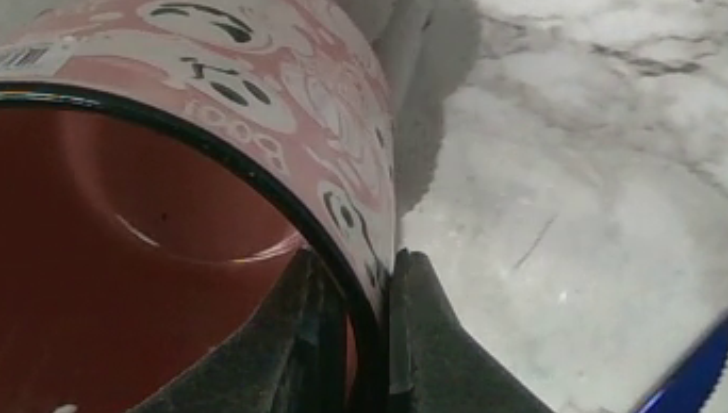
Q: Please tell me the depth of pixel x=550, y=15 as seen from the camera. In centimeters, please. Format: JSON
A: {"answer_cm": 25.0}
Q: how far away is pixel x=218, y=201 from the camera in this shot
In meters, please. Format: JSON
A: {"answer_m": 0.214}
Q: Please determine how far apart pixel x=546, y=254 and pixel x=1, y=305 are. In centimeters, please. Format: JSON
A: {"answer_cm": 16.0}
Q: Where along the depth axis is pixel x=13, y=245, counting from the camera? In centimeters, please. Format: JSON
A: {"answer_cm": 17.7}
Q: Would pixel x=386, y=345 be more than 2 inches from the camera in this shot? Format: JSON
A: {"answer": true}
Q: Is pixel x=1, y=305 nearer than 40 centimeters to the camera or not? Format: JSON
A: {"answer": true}
